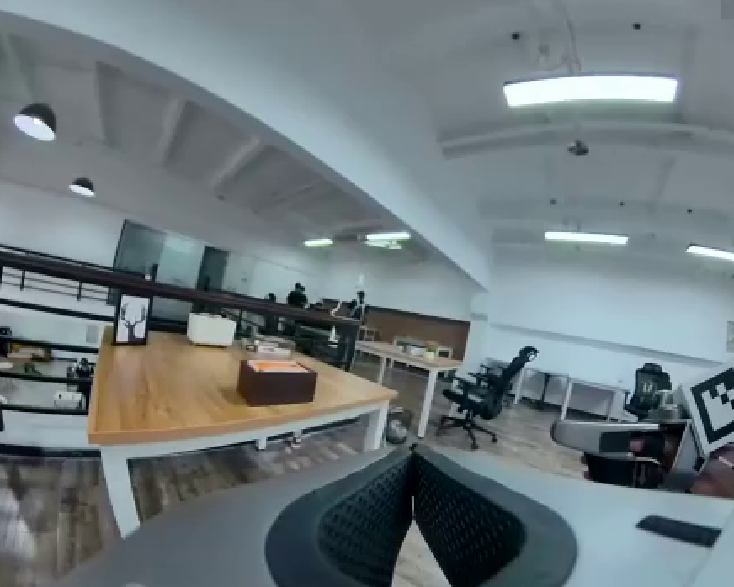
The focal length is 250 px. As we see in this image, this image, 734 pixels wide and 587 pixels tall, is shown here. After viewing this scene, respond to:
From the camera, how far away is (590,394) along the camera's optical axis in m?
3.393

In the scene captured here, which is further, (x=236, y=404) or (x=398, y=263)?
(x=398, y=263)

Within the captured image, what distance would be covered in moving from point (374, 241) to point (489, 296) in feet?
9.434

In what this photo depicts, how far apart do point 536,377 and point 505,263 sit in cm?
247.9

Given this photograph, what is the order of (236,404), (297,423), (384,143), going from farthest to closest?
(384,143) > (297,423) > (236,404)

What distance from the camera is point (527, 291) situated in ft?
14.903

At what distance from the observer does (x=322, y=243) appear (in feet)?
23.803

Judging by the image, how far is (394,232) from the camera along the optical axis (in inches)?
214.81

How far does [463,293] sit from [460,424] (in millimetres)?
3535

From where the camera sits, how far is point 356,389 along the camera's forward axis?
3.310 ft

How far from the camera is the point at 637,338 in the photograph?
3007 mm

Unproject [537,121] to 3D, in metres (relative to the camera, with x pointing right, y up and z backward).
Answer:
(1.877, 2.054, -2.278)

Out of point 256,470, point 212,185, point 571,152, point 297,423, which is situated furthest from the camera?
point 212,185

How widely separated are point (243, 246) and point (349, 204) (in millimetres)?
3126

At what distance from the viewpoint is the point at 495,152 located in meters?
2.800

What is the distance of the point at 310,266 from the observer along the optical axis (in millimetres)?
7327

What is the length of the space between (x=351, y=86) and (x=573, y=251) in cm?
482.6

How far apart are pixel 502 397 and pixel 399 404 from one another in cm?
137.1

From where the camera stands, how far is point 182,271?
18.725 feet

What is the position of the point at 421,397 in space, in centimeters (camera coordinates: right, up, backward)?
(79.4, -155.9, -353.7)

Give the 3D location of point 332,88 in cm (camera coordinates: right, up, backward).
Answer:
(-34.3, 176.4, -192.1)

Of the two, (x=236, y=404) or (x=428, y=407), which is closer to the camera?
(x=236, y=404)
